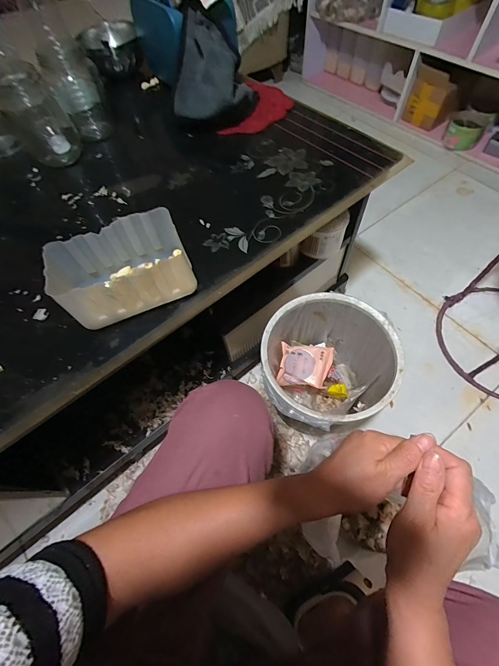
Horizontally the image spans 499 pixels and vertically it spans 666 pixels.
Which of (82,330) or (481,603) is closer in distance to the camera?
(481,603)

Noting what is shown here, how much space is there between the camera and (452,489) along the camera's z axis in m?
0.24

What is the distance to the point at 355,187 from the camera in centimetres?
51.6

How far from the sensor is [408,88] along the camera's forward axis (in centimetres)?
136.4

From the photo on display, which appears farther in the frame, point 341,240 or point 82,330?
point 341,240

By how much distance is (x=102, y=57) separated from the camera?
0.73 metres

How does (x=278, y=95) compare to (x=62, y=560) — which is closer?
(x=62, y=560)

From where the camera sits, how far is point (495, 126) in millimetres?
1379

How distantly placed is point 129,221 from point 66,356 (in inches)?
7.74

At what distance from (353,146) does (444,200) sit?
0.84m

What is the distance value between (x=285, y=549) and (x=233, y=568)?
125mm

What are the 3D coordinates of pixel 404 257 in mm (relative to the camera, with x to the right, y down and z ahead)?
(529, -259, 1032)

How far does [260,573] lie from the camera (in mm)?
652

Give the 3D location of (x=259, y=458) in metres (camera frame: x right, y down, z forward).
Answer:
(0.011, 0.142, 0.343)

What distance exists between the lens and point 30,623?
18.8cm

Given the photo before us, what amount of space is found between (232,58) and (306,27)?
1.60 metres

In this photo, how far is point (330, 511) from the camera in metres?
0.26

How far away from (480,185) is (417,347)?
33.37 inches

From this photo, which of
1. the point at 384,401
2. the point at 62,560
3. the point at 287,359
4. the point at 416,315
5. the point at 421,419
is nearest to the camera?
the point at 62,560

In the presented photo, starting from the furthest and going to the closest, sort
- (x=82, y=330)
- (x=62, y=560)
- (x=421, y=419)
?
(x=421, y=419) > (x=82, y=330) > (x=62, y=560)

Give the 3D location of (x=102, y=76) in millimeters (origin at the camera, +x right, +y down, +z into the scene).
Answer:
(-353, -617, 728)

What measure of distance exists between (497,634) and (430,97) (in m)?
1.76

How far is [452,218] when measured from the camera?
1128 mm
